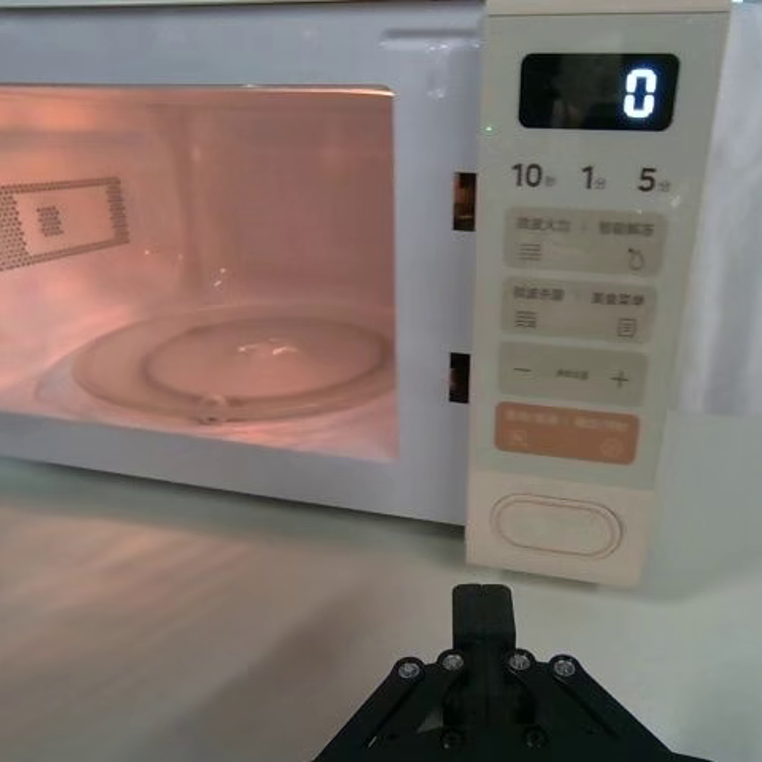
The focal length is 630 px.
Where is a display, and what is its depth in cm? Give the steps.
Location: (572, 91)
Edges: (521, 92), (675, 92)
Size in pixels = 675 - 521 = 154 px
Actual size ≈ 5.1 cm
Depth = focal length · actual size / size in pixels = 630 · 5.1 / 154 = 20.9 cm
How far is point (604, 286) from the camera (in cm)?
23.4
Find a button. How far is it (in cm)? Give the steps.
Location: (534, 523)
Edges: (491, 517), (621, 534)
Size in pixels = √((621 - 491)² + (534 - 517)²) = 131 px
Actual size ≈ 5.8 cm
Depth = focal length · actual size / size in pixels = 630 · 5.8 / 131 = 27.9 cm
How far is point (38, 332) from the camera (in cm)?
42.5
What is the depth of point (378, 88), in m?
0.227
